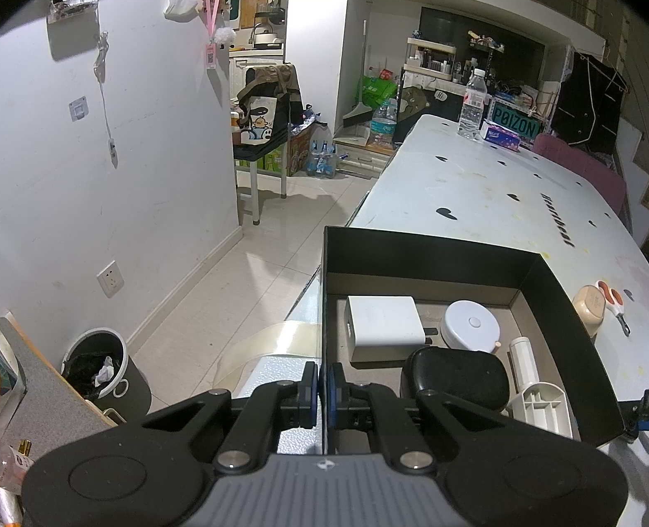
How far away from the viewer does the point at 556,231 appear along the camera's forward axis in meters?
0.43

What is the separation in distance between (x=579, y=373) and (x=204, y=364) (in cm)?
105.8

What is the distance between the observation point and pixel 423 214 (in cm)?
39.2

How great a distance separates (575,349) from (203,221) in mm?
1270

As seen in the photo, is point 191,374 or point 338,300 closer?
point 338,300

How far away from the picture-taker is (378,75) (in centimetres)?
207.7

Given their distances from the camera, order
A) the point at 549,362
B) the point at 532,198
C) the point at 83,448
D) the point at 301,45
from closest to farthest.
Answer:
the point at 83,448 < the point at 549,362 < the point at 532,198 < the point at 301,45

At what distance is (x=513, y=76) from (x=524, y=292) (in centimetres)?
215.6

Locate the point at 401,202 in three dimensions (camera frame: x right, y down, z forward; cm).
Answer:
(10.5, -8.5, 41.0)

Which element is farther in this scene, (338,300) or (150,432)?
(338,300)

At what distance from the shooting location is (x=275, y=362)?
0.675ft

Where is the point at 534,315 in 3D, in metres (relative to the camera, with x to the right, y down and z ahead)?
(0.188, 0.041, 0.226)

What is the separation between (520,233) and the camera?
1.301 ft

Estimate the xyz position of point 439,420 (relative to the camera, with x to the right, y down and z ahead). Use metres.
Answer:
(0.030, 0.040, 0.069)

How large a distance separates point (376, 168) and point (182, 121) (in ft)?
4.86

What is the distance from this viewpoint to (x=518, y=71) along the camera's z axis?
4.990 ft

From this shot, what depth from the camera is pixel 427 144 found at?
2.166ft

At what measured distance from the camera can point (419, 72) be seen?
168.1 cm

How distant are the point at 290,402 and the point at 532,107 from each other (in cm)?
231.7

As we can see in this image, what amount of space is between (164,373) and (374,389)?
1060mm

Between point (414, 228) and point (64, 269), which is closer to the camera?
point (414, 228)

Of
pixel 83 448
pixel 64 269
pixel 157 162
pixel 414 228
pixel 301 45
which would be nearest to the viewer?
pixel 83 448

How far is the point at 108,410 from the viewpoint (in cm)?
60.7
